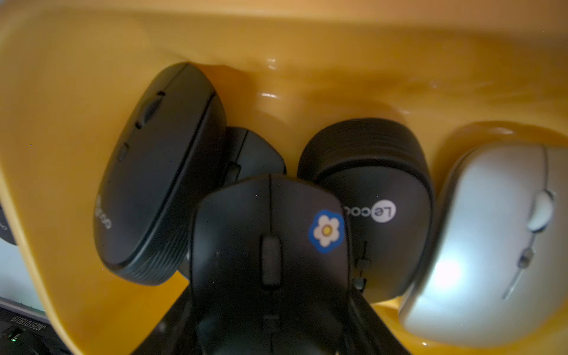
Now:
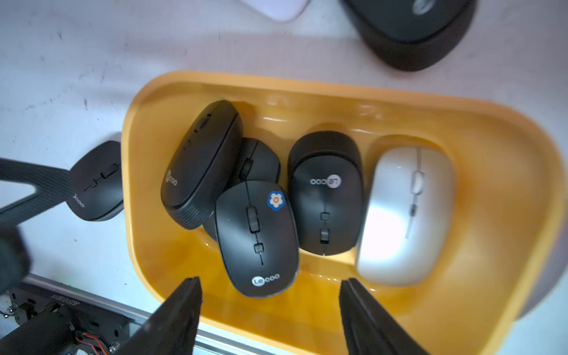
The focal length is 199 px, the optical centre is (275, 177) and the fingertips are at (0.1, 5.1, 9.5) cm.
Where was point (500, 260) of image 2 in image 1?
out of view
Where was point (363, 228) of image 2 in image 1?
[426, 280]
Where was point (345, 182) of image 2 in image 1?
[403, 213]
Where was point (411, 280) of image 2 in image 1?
[484, 342]
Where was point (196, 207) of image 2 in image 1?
[158, 256]
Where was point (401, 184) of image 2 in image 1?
[508, 213]
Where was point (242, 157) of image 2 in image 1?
[225, 162]
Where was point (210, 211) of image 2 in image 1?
[182, 255]
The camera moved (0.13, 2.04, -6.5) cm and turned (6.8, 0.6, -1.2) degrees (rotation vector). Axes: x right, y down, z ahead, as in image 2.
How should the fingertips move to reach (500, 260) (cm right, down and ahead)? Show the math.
In image 1: out of view, so can't triangulate
Depth ≈ 11.7 cm
Right of the camera ≈ 13.3 cm
Down from the camera ≈ 4.6 cm
From the fingertips = (right, down, depth) - fingertips = (13.3, 4.6, 11.7) - (0.1, 5.1, 9.5) = (13.2, -0.5, 2.2) cm
Is that point where the fingertips would close? no
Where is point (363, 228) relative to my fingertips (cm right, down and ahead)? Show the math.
In image 1: (426, 280)
Lens distortion: small
Without the rotation = (426, 280) rotated by (-6.8, -0.6, 1.2) degrees = (431, 314)
Shift in y = 314 - 228 = 86 px
Pixels from centre = 314 - 177 = 137 px
Depth = (focal length × move down - pixels from centre × move ahead) / shift = (199 × 2.04 - 137 × (-6.5)) / 86 = (405.96 - (-890.5)) / 86 = 1296.46 / 86 = 15.1 cm
Right of the camera ≈ 6.7 cm
Down from the camera ≈ 3.6 cm
From the fingertips = (right, down, depth) - fingertips = (6.7, 3.6, 15.1) - (0.1, 5.1, 9.5) = (6.6, -1.5, 5.6) cm
Is that point where the fingertips would close? no
